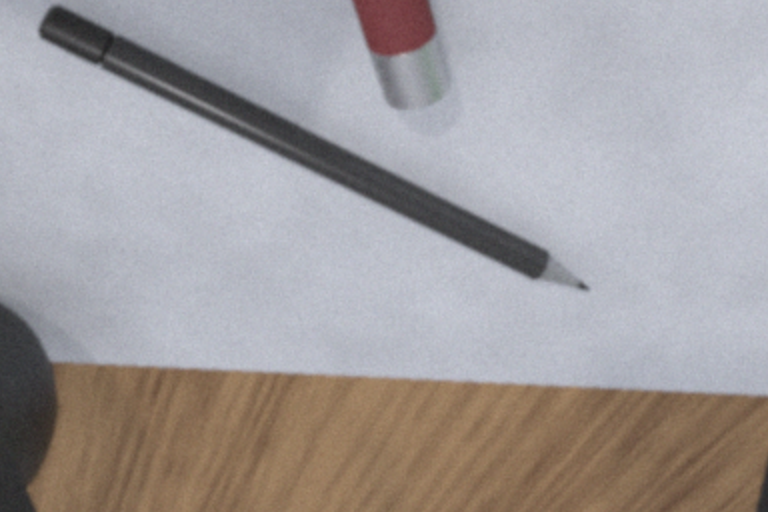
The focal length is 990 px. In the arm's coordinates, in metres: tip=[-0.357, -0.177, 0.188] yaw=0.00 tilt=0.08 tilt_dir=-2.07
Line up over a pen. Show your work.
Pen: pixel (297, 145)
Going straight down, the gripper lands at: (461, 1)
Gap right in the image: about -0.036 m
Gap up in the image: about -0.032 m
Image right, in the arm's axes = (cos(yaw), sin(yaw)) = (cos(0.00), sin(0.00)) = (1.000, 0.000)
Image up, in the arm's axes = (-sin(yaw), cos(yaw)) = (0.000, 1.000)
Move = gap right * image right + gap up * image up = -0.036 * (1.000, 0.000) + (-0.032) * (0.000, 1.000) = (-0.036, -0.032) m
Target = tip + move = (-0.357, -0.177) + (-0.036, -0.032) = (-0.393, -0.209) m
Distance to move = sqrt((-0.036)^2 + (-0.032)^2) = 0.048 m
Already lined up (within 0.02 m)? 0.048 >= 0.02, so no
